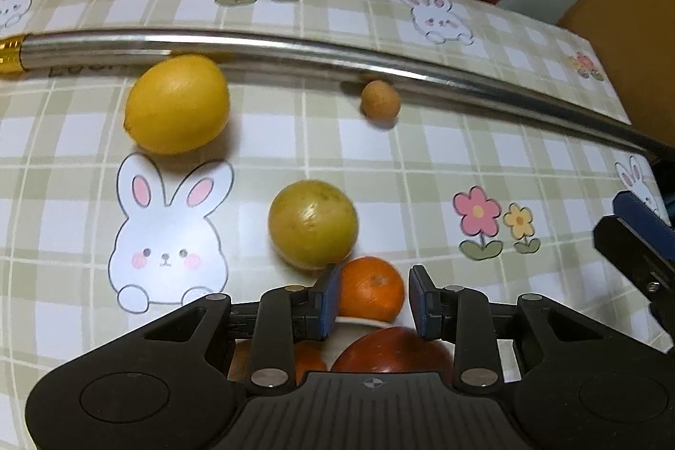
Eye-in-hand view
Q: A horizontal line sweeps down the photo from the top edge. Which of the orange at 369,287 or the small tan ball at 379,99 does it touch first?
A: The small tan ball.
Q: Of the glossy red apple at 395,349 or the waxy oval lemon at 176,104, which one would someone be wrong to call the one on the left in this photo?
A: The glossy red apple.
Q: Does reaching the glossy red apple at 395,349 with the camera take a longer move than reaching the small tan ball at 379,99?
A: No.
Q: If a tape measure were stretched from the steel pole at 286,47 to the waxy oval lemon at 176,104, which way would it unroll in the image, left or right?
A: Left.
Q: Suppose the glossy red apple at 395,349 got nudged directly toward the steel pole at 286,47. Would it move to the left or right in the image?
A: Left.
